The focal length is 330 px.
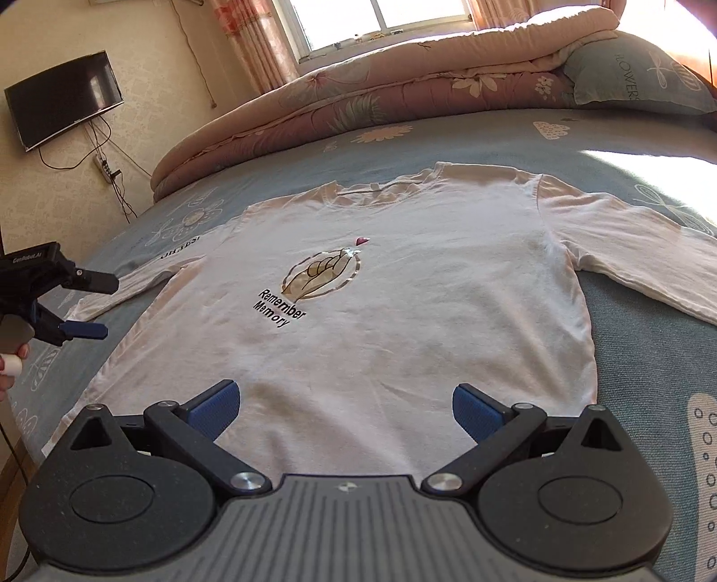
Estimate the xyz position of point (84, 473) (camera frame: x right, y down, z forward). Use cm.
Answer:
(-5.4, 3.4, 4.6)

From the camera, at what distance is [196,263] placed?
0.428 meters

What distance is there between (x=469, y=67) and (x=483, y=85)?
71 millimetres

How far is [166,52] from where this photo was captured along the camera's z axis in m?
1.664

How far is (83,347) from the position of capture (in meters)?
0.403

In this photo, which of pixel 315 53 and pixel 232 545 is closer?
pixel 232 545

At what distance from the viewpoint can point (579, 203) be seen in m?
0.270

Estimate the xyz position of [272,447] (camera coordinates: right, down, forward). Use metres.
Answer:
(-0.044, 0.083, 0.184)

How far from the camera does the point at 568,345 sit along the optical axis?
16.4 centimetres

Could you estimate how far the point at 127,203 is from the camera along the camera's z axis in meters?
1.621

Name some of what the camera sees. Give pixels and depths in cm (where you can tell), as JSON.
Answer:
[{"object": "wall television", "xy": [63, 98]}, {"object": "window", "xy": [380, 22]}, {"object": "white long-sleeved shirt", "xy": [394, 304], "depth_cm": 24.8}, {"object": "blue pillow", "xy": [641, 75]}, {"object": "rolled pink quilt", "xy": [359, 103], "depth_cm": 80.7}]

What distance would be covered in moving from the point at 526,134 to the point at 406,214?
337 millimetres

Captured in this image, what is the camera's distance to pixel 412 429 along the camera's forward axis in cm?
16.8

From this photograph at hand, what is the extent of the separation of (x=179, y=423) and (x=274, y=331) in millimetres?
194

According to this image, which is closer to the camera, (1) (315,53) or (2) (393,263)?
(2) (393,263)

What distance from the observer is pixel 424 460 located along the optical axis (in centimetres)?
15.2

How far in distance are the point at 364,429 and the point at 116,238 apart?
1.237 metres

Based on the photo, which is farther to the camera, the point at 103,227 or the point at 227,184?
the point at 103,227
